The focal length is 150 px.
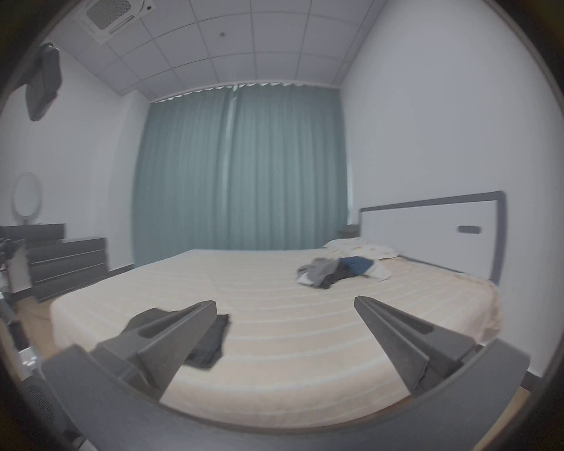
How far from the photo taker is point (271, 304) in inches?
21.30

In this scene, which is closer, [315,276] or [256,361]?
[256,361]

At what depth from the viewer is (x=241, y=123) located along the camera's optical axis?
6.093 feet

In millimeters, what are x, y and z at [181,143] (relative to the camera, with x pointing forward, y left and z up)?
(1803, 1460, 1203)

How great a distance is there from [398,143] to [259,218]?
169.7 centimetres

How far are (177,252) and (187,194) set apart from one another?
2.688 ft

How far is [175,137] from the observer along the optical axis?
179.1 centimetres

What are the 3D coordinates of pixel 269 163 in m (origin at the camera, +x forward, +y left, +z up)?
(1.905, 0.163, 0.822)

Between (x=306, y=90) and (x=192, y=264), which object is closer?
(x=192, y=264)

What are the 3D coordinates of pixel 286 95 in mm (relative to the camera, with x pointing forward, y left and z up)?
(1884, -79, 1991)

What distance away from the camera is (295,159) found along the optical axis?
1.93m

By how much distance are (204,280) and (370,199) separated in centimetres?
169.2

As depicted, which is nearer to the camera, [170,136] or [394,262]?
[394,262]

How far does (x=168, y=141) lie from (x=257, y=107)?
1.43 metres

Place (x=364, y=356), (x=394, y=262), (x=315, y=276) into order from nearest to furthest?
(x=364, y=356) < (x=315, y=276) < (x=394, y=262)

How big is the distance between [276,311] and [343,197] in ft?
6.12

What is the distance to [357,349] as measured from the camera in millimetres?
289

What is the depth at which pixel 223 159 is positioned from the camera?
73.19 inches

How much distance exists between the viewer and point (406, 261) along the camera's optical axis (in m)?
0.93

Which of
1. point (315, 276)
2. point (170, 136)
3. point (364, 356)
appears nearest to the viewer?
point (364, 356)

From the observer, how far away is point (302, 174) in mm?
1937

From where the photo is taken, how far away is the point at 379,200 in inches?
53.18

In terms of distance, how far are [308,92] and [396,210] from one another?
2.20 metres
